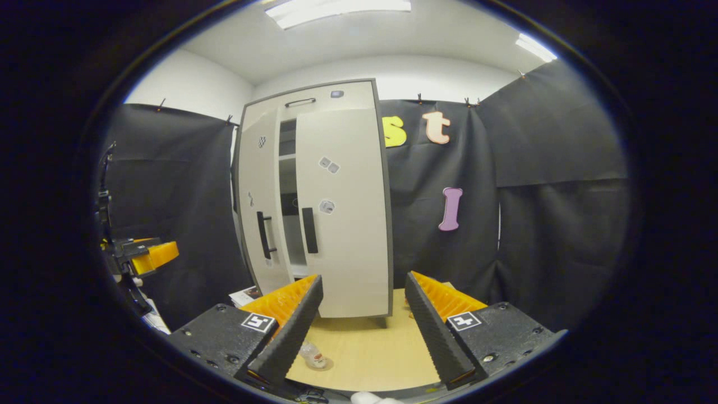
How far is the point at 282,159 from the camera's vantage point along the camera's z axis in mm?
547

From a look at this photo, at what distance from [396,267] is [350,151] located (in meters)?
0.893

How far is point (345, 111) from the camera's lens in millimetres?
484

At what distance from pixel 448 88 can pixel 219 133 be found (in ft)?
5.846

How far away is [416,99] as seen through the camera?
101.3cm

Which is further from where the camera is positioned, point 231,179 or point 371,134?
point 231,179

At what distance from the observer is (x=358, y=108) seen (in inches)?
19.94

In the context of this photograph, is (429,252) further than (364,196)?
Yes

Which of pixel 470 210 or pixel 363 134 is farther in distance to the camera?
pixel 470 210

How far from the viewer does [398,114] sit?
104.2cm

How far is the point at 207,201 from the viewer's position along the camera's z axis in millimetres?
873

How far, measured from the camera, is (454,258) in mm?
1005

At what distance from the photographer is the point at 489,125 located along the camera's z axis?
33.60 inches

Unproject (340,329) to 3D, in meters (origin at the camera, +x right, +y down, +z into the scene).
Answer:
(-0.079, 0.606, 0.603)

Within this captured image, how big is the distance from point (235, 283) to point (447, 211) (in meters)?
1.611

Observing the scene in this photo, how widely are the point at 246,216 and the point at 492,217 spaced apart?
1321mm

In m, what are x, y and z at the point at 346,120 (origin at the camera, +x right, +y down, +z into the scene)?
(-0.038, -0.295, 0.484)

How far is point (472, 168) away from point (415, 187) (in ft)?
1.374

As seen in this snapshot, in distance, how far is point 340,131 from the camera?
485 millimetres

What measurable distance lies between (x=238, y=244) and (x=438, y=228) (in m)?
1.410

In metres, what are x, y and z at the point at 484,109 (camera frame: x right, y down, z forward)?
(0.884, -0.772, 0.840)
